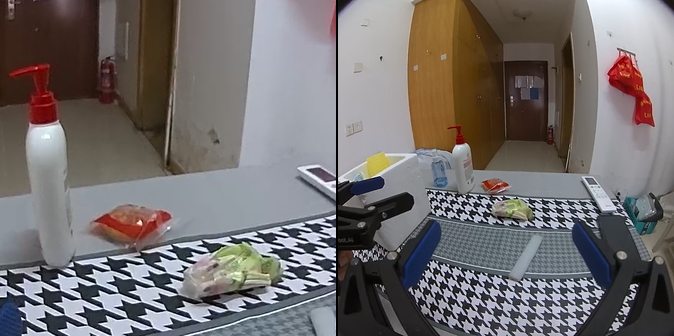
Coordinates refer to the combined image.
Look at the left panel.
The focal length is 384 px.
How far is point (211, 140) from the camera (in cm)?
176.0
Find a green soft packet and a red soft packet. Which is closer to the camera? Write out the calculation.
Green soft packet: at (231, 271), depth ≈ 34.7 cm
Red soft packet: at (132, 224), depth ≈ 41.9 cm
Comparison: 34.7 < 41.9
Closer: green soft packet
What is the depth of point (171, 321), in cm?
32.5
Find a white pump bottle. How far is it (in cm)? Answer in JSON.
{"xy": [51, 184], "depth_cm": 33.7}
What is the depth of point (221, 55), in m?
1.559
